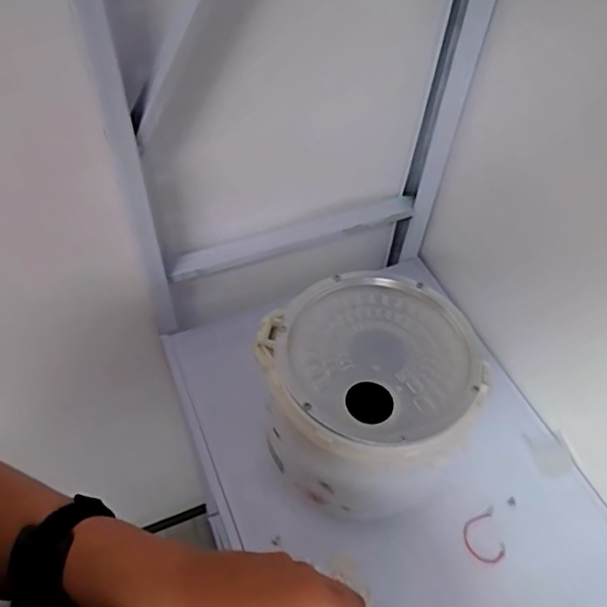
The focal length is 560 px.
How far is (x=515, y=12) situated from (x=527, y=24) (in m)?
0.02

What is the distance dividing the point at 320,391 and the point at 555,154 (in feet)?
1.38

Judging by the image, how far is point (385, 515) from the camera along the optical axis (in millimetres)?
590

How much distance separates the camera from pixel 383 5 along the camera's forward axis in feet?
1.90

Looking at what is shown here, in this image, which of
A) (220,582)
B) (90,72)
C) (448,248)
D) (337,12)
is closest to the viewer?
(220,582)

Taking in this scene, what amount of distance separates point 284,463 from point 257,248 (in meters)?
0.29

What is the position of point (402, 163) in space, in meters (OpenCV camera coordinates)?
(0.134, -0.191, 0.763)

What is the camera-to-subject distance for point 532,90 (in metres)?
0.65

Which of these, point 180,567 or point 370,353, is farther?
point 370,353

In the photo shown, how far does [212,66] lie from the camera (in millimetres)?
532

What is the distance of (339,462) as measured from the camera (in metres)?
0.48

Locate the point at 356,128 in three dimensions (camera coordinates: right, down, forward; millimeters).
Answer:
(67, -220, 704)

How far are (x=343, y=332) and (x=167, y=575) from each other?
276mm

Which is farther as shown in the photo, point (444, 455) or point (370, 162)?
point (370, 162)

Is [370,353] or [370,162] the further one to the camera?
[370,162]

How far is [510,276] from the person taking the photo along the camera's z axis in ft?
2.51

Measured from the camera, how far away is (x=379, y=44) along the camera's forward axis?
0.62 m

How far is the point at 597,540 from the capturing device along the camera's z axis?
0.63 meters

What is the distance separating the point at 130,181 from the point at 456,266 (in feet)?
1.53

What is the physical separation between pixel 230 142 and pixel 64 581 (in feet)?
1.54

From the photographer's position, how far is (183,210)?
0.69 metres

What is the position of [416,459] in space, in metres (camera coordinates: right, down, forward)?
(0.097, 0.134, 0.479)

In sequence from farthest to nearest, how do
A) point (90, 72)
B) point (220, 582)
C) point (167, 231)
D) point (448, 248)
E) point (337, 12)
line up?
1. point (448, 248)
2. point (167, 231)
3. point (337, 12)
4. point (90, 72)
5. point (220, 582)
